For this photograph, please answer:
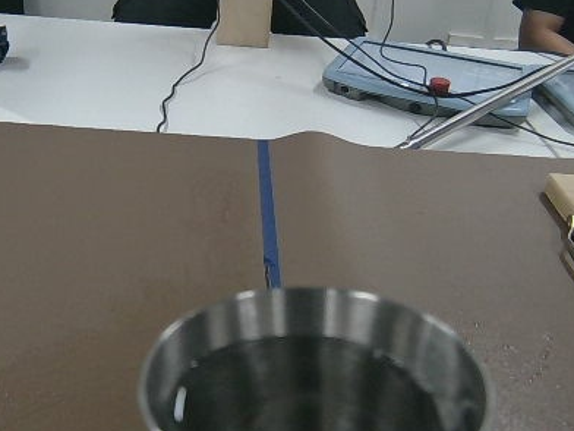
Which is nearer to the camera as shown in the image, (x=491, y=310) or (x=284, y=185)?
(x=491, y=310)

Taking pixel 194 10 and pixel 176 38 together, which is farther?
pixel 194 10

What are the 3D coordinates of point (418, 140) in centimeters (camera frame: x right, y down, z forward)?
(16.2, -9.4, 85.7)

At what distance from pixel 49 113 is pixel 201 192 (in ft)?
1.400

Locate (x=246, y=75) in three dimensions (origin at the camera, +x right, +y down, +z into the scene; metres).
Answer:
(-0.063, -0.219, 1.059)

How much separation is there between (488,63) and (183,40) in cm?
51.3

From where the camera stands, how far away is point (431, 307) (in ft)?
1.439

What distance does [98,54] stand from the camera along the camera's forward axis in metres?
1.073

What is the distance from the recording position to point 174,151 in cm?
58.7

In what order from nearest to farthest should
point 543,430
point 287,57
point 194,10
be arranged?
point 543,430 < point 287,57 < point 194,10

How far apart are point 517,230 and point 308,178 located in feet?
0.549

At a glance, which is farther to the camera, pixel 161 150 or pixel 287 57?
pixel 287 57

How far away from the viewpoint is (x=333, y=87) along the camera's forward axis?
3.364 ft

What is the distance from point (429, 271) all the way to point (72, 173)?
285mm

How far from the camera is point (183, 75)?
40.61 inches

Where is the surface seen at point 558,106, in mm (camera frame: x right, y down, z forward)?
(400, -162, 1031)

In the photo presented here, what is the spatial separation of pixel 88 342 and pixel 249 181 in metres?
0.219

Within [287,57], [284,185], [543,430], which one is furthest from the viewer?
[287,57]

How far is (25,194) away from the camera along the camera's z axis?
502mm

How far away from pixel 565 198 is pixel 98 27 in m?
0.916

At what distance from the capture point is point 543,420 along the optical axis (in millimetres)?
368

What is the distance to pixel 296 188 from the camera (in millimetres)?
553

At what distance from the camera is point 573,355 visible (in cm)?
41.4
